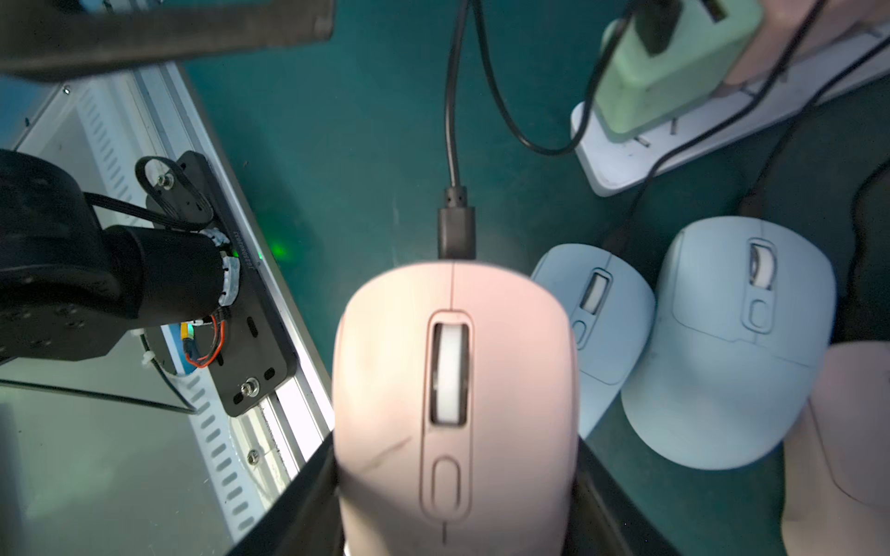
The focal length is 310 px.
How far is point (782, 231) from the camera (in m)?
0.132
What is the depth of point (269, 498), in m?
0.227
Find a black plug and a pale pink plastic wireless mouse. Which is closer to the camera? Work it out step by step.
Black plug: at (656, 18), depth ≈ 10.1 cm
Pale pink plastic wireless mouse: at (455, 367), depth ≈ 7.3 cm
Comparison: 7.3 < 10.1
Closer to the camera: pale pink plastic wireless mouse
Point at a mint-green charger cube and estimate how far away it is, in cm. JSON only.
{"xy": [650, 87], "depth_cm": 11.5}
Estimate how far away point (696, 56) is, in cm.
10.8
